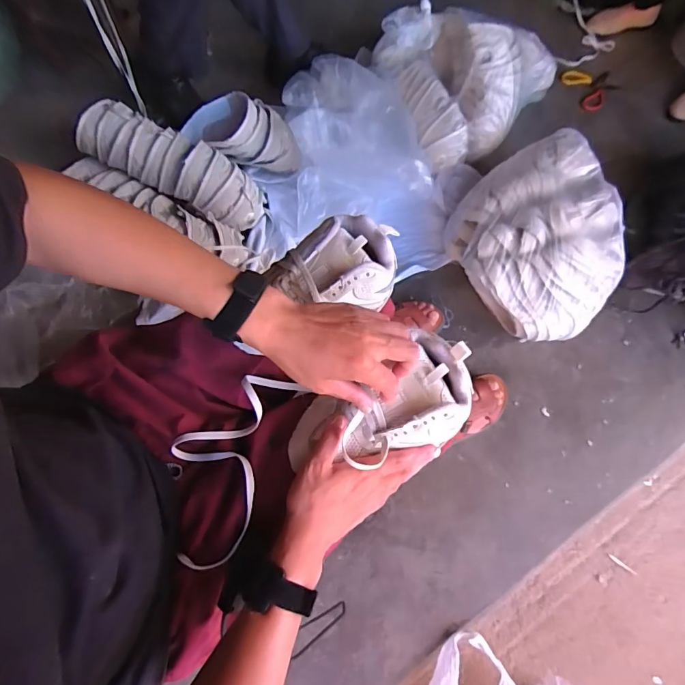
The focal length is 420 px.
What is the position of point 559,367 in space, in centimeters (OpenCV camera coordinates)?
(50.3, 5.8, 96.6)

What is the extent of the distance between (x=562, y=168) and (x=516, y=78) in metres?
0.27

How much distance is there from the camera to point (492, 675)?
787 millimetres

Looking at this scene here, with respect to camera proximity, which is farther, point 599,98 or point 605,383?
point 599,98

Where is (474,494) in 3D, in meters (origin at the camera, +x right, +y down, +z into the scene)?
(0.279, 0.323, 0.881)

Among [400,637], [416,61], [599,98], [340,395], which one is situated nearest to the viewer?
[340,395]

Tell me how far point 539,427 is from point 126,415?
839 mm

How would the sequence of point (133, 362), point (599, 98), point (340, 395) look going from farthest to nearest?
point (599, 98) → point (133, 362) → point (340, 395)

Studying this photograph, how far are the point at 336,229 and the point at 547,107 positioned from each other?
1.13 metres

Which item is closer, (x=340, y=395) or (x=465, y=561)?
(x=340, y=395)

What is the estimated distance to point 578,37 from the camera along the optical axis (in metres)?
1.30

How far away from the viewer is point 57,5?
0.89m

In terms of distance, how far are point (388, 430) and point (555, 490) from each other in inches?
25.55

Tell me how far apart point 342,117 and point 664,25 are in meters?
1.06

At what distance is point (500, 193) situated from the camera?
0.92m

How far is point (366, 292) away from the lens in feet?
1.56

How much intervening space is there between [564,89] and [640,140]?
0.894 ft

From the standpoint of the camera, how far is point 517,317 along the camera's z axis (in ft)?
2.93

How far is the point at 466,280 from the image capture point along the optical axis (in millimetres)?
1011

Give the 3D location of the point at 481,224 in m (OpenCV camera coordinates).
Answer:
(0.309, -0.264, 0.928)

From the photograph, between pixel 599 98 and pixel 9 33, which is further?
pixel 599 98

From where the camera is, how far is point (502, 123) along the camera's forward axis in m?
1.04

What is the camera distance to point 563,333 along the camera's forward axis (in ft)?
2.97
